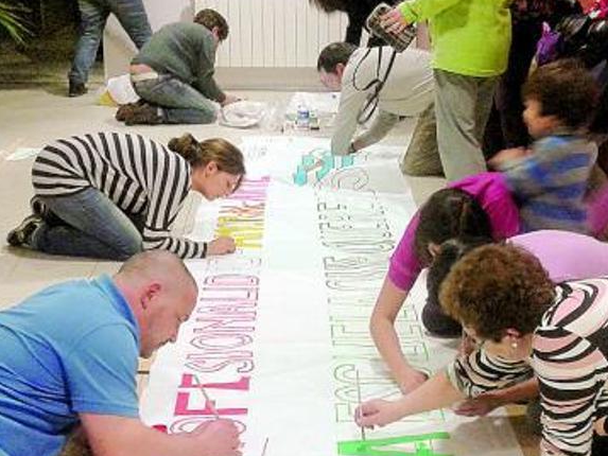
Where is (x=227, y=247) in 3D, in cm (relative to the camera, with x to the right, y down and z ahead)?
(-25, 6, 315)

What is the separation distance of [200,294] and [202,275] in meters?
0.18

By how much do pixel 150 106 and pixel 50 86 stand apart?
1408 mm

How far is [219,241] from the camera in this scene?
316cm

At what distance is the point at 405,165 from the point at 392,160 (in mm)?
175

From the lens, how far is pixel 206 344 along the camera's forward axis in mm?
2478

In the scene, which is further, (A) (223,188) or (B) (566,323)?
(A) (223,188)

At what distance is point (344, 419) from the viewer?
212 cm

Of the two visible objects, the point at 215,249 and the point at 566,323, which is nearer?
the point at 566,323

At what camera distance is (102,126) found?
516 cm

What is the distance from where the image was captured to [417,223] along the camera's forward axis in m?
2.15

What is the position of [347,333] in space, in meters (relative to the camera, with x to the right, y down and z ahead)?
(0.12, 0.28, 2.58)

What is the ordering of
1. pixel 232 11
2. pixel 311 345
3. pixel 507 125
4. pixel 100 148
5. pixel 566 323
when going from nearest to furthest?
1. pixel 566 323
2. pixel 311 345
3. pixel 100 148
4. pixel 507 125
5. pixel 232 11

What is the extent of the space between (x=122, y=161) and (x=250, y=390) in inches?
42.3

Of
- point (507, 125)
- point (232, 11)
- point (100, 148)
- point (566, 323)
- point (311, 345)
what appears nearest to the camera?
point (566, 323)

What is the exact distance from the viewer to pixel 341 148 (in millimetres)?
4346

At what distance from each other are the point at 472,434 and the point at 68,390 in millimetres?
888

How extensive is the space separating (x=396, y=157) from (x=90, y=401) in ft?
9.74

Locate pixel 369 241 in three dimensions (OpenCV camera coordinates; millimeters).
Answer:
(225, 45, 3310)

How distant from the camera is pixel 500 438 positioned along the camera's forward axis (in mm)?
2044

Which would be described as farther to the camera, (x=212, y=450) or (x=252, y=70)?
(x=252, y=70)

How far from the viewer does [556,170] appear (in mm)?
2297

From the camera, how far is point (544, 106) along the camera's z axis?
2396mm
